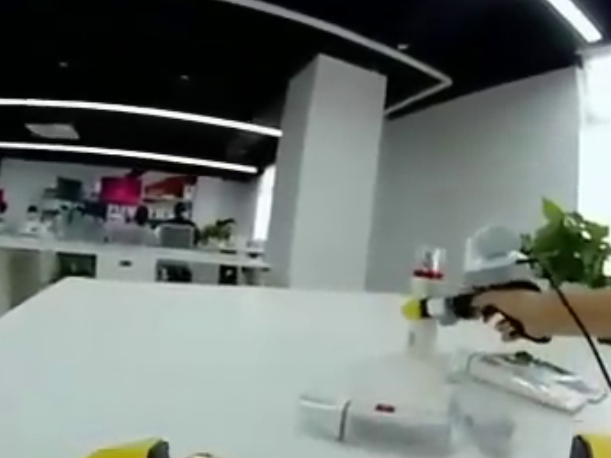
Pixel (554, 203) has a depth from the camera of 1.02 meters.
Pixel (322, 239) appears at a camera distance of 3.09 meters.
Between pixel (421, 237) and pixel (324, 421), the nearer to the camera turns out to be pixel (324, 421).
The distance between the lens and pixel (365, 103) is 3.21 meters.
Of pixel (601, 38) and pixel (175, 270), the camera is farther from pixel (175, 270).
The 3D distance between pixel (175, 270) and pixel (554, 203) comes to 4.07 meters.
